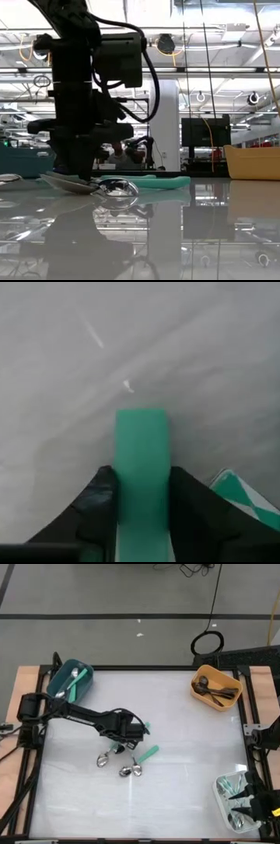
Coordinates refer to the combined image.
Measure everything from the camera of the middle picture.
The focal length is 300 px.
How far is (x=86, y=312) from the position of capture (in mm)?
95

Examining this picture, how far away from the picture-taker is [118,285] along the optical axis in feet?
0.312

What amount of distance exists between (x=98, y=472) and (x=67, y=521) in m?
0.033

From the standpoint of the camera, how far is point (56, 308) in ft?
0.308

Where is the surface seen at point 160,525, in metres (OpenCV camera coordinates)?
(0.006, 0.032, 0.091)

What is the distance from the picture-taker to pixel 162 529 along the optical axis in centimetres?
9.1

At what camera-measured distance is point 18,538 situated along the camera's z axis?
0.341 feet

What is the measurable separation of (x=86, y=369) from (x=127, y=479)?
0.038 meters

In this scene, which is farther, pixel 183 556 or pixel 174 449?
pixel 174 449

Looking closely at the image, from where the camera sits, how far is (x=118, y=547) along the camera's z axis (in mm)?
92

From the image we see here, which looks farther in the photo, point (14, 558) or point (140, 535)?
point (140, 535)

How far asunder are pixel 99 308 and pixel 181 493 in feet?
0.204

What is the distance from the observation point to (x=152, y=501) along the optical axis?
9.1cm

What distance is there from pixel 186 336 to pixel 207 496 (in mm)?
51

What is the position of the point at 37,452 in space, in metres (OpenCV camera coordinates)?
(-0.036, 0.011, 0.100)

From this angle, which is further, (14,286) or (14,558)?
(14,286)

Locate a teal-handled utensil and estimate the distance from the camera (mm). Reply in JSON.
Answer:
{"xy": [143, 484], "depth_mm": 91}

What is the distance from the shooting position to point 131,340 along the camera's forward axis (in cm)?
9.8
